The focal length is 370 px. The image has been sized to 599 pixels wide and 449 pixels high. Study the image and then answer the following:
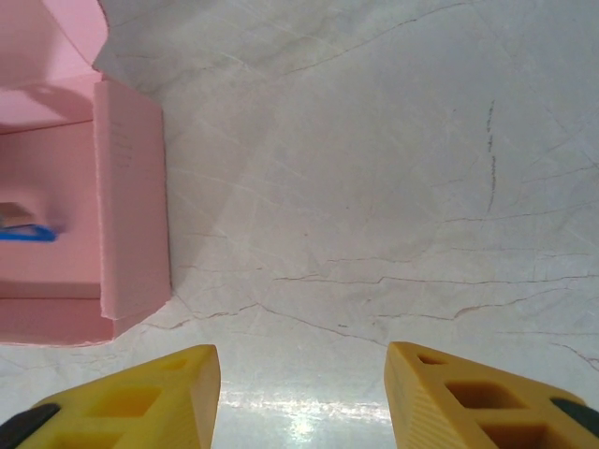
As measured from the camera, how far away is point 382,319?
0.543ft

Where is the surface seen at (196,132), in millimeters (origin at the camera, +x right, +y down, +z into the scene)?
(-50, -47, 186)

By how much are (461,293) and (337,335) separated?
0.06 meters

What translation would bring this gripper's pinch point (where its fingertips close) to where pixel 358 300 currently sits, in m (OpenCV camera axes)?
(0.028, -0.001, 0.075)

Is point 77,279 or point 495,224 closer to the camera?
point 495,224

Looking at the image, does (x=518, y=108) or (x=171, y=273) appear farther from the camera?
(x=171, y=273)

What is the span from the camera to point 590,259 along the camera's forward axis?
0.471 feet

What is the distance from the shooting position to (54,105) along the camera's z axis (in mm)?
188

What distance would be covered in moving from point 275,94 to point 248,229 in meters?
0.07

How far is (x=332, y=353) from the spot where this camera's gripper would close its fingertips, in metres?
0.08

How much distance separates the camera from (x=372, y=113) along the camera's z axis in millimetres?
163

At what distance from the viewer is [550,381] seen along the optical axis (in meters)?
0.15

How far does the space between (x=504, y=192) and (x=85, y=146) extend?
213 mm

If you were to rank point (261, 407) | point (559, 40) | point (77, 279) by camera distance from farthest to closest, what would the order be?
point (77, 279) > point (261, 407) > point (559, 40)

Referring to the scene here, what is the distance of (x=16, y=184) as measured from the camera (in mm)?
219

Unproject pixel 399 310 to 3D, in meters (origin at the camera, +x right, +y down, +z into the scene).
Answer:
(0.046, 0.038, 0.163)

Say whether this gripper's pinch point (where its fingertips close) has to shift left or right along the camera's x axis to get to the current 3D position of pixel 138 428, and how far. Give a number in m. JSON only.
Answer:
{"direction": "left", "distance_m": 0.026}

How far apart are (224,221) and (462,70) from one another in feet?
0.42

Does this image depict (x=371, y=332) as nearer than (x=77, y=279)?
Yes

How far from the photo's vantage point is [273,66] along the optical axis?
0.17m

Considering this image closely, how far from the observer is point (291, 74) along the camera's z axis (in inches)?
6.79

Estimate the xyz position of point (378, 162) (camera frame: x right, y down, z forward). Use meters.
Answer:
(0.037, -0.028, 0.164)

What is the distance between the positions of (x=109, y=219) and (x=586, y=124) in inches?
7.67

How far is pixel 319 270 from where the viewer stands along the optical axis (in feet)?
0.56

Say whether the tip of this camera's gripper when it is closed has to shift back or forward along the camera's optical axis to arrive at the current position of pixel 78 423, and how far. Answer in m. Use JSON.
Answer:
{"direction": "back", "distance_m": 0.034}

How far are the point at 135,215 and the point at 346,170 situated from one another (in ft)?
0.32

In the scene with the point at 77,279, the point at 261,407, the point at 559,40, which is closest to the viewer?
the point at 559,40
